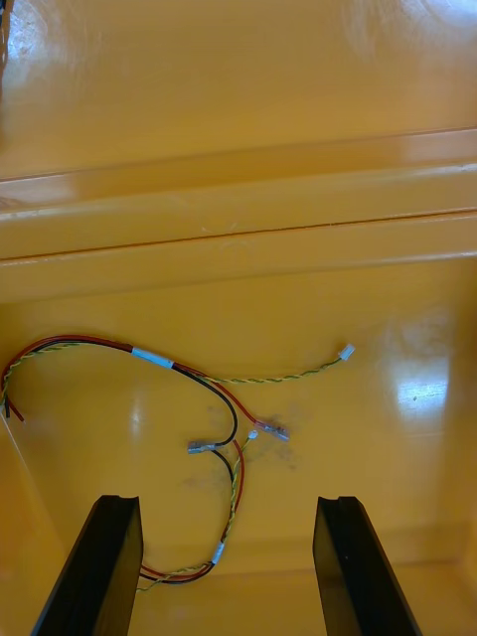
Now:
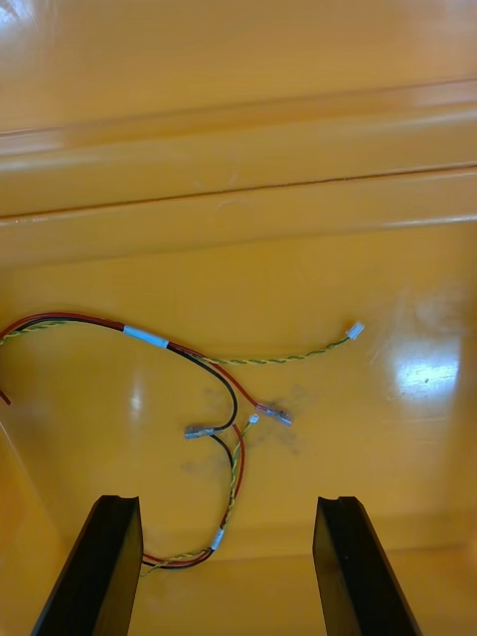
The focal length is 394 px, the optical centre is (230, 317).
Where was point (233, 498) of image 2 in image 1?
[233, 512]
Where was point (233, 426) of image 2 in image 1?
[233, 442]
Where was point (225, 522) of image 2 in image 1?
[225, 535]
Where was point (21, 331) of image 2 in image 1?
[36, 352]
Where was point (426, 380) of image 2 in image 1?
[414, 397]
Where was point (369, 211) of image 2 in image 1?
[352, 251]
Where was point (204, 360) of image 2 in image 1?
[206, 379]
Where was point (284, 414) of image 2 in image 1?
[282, 431]
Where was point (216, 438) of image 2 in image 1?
[217, 453]
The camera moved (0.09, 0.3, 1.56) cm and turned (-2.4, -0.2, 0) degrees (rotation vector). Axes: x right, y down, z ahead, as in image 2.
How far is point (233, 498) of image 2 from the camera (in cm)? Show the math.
Same point in image 1: (233, 512)
Lens distortion: small
Without the rotation = (233, 512) rotated by (2.4, 0.2, 0) degrees = (234, 492)
Parallax in y = 492 - 498 = -6 px, too small to triangulate
Depth by eye ≈ 25.8 cm
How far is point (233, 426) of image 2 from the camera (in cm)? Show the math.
Same point in image 1: (233, 442)
Lens distortion: small
Without the rotation = (233, 442) rotated by (2.4, 0.2, 0) degrees = (234, 424)
Parallax in y = 424 - 426 = -2 px, too small to triangulate
Depth by eye ≈ 22.9 cm
